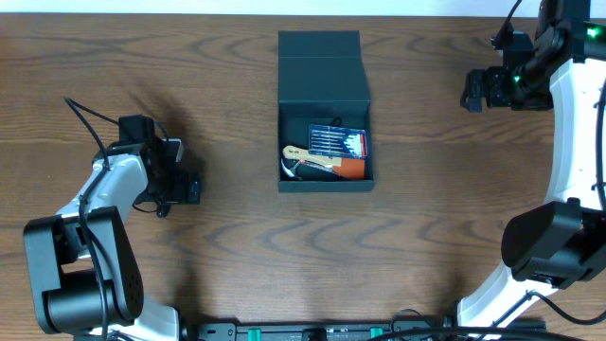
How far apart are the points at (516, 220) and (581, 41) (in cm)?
22.2
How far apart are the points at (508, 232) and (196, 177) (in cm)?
56.8
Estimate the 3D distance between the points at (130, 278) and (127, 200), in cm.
13.1
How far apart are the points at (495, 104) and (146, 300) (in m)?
0.595
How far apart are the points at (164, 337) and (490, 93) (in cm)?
62.0
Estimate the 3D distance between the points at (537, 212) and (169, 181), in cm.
59.7
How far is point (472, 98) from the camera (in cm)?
70.4
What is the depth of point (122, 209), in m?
0.549
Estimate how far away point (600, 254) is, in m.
0.463
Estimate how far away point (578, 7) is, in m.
0.571
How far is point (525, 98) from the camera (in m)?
0.654
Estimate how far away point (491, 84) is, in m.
0.681
